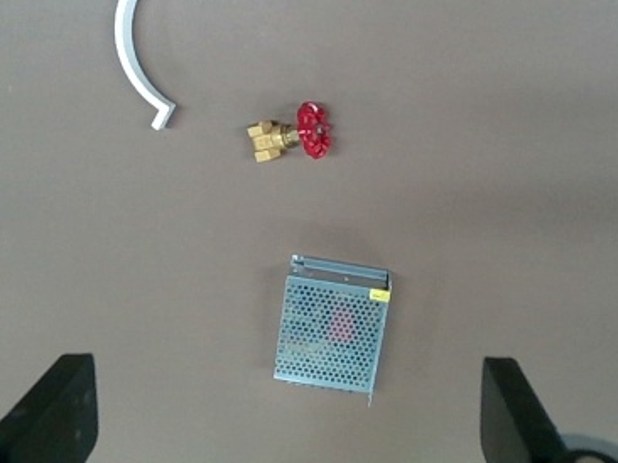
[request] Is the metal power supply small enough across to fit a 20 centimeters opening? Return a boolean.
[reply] true
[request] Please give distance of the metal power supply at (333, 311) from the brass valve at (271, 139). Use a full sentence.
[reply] As the crow flies, the metal power supply at (333, 311) to the brass valve at (271, 139) is 17.5 centimeters.
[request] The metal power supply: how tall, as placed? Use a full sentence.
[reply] The metal power supply rises 3.6 centimeters from the table.
